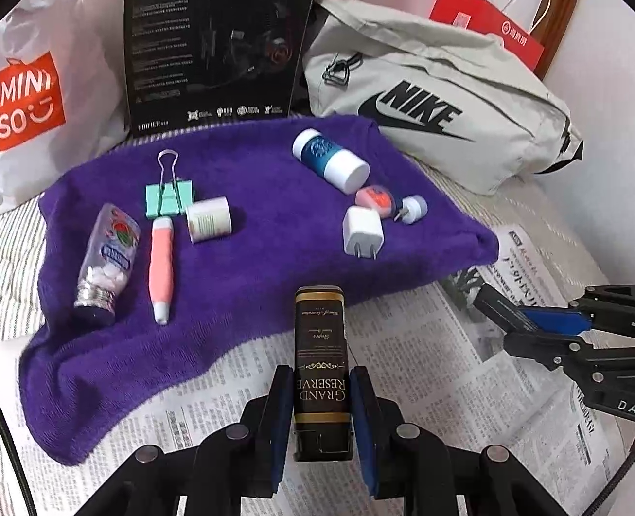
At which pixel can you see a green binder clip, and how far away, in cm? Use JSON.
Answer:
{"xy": [168, 195], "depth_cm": 22.2}

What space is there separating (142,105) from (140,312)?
26.3 centimetres

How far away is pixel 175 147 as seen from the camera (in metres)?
0.252

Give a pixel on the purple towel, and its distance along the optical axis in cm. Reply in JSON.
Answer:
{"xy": [253, 263], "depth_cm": 21.1}

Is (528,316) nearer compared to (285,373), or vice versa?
(285,373)

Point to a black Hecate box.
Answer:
(214,44)

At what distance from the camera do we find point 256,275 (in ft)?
0.671

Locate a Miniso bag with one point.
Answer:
(29, 102)

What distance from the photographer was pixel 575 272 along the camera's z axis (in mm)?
320

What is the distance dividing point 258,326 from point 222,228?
0.084 metres

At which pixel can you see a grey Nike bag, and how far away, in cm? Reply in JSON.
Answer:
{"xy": [432, 102], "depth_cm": 30.6}

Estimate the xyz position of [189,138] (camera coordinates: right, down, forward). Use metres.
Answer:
(-0.123, -0.120, 0.256)

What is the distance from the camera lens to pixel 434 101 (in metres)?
0.305

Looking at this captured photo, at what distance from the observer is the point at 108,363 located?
11.8 centimetres

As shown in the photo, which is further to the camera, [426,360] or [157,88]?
[157,88]

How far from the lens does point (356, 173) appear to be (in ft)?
0.863

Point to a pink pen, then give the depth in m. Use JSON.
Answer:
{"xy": [161, 268], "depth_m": 0.182}

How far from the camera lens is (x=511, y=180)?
0.441 meters

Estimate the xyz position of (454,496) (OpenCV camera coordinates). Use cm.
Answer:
(3.0, 5.0, 4.4)

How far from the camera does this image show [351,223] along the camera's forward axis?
8.78 inches

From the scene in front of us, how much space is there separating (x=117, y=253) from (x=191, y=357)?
0.090 meters

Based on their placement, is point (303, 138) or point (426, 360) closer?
point (426, 360)

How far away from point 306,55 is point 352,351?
0.368m
